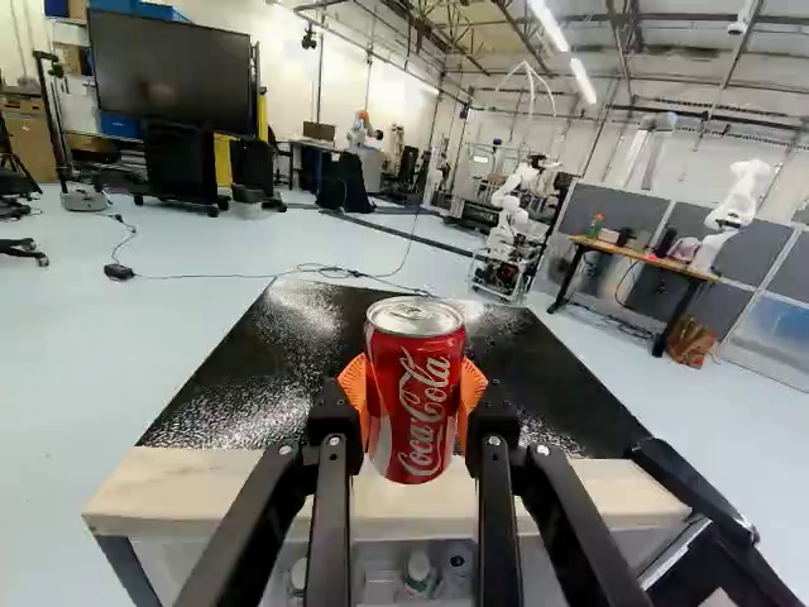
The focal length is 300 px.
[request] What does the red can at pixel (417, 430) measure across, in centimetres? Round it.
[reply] 5 centimetres.
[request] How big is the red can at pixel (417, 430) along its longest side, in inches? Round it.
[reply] 4 inches.
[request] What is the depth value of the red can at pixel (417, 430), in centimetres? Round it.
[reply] 17 centimetres.
